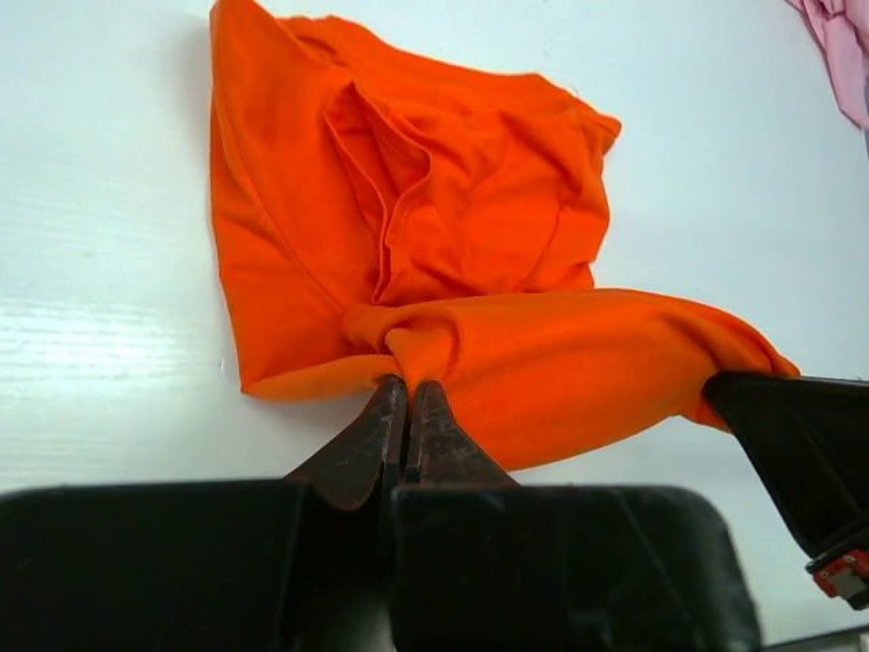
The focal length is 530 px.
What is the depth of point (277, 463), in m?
0.279
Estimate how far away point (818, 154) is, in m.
0.565
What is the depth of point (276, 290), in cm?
28.6
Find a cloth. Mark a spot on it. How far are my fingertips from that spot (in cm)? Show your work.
Where the fingertips would meet: pixel (417, 391), depth ~ 14.9 cm
Cloth: pixel (409, 204), depth ~ 31.5 cm
Ahead = object depth - fingertip depth = 31.5 - 14.9 = 16.6 cm
Right of the fingertips ~ -1.1 cm
Down from the fingertips ~ -9.3 cm
Total distance = sqrt(ahead**2 + right**2 + down**2) = sqrt(16.6**2 + (-1.1)**2 + (-9.3)**2) = 19.1 cm
